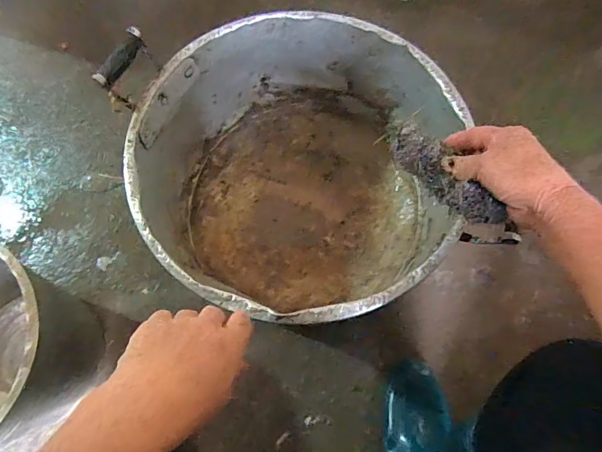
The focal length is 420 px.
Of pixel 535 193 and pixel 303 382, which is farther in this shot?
pixel 303 382

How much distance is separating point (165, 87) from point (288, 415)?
537 mm

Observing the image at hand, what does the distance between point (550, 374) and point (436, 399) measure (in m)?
0.357

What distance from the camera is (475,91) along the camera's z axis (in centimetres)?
87.2

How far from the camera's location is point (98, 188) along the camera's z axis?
0.814 m

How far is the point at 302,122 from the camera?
83.0cm

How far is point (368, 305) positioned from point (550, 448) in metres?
0.206

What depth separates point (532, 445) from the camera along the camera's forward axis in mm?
342

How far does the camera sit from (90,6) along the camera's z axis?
1011 millimetres

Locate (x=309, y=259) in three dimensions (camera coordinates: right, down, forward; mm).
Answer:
(14, 59, 770)

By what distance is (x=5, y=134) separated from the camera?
87.4cm

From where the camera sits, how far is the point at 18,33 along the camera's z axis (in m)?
0.967

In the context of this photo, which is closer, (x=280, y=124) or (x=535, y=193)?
(x=535, y=193)

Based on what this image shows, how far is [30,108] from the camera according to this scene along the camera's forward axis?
2.897 ft

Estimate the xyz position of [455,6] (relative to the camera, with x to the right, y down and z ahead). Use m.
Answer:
(0.358, -0.514, 0.976)

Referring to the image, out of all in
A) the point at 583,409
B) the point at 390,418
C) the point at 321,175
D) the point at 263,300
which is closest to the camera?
the point at 583,409

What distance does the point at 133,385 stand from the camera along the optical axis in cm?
26.1

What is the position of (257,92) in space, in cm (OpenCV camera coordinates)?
(-8.1, -24.4, 76.3)

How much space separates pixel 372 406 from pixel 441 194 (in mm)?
422

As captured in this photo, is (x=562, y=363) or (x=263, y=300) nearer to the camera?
(x=562, y=363)

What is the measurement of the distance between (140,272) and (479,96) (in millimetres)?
749

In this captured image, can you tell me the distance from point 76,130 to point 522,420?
2.947 feet

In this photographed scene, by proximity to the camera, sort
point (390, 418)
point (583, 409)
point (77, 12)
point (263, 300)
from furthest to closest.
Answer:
point (77, 12) → point (263, 300) → point (390, 418) → point (583, 409)
